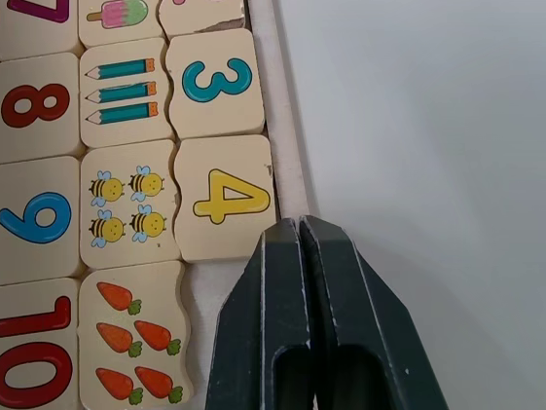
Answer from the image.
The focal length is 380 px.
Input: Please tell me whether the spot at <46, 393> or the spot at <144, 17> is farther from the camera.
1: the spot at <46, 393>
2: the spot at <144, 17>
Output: 2
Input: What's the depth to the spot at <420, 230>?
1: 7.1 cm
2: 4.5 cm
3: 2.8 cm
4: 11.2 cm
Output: 4
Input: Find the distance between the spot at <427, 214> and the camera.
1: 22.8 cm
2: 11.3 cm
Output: 2
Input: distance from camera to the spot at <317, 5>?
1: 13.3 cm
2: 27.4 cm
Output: 1
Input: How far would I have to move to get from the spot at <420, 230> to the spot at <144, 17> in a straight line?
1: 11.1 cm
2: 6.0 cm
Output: 1
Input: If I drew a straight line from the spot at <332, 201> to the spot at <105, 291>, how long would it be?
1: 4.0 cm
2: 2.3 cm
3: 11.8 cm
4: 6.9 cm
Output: 4
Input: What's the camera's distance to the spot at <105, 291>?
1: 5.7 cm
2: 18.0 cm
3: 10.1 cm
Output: 3
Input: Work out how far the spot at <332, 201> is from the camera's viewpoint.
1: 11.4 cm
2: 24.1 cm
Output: 1
